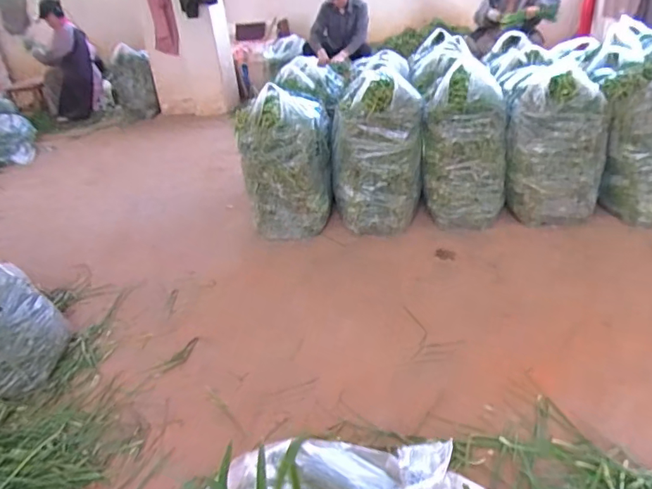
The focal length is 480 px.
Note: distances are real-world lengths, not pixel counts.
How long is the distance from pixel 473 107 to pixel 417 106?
7.25 inches

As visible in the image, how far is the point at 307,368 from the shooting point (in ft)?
4.248

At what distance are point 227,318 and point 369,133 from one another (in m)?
0.785

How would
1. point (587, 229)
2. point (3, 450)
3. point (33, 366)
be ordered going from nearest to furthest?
1. point (3, 450)
2. point (33, 366)
3. point (587, 229)

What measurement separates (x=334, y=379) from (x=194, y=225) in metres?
1.132

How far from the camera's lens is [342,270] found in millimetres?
1698

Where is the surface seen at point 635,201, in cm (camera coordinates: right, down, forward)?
(106.9, -14.7, 166.4)

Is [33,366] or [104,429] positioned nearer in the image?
[104,429]

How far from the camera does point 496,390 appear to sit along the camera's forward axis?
1.165 meters

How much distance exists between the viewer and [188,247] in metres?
1.966

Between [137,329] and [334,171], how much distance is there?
90.8 centimetres

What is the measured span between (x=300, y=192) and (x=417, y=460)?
3.908 feet

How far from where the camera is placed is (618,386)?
1.151 metres

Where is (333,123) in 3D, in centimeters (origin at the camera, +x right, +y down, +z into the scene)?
(2.9, -48.4, 193.5)

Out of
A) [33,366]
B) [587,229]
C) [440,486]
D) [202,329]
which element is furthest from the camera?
[587,229]

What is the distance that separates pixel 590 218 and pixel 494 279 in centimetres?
49.8

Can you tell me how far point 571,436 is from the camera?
1038 mm

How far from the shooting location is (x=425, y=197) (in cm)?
184.3

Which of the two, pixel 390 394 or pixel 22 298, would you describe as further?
pixel 22 298

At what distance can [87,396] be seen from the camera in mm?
1266

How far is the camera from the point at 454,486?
2.292 feet

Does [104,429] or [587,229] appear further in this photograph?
[587,229]

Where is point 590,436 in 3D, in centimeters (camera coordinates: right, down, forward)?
(56.5, 41.1, 103.1)
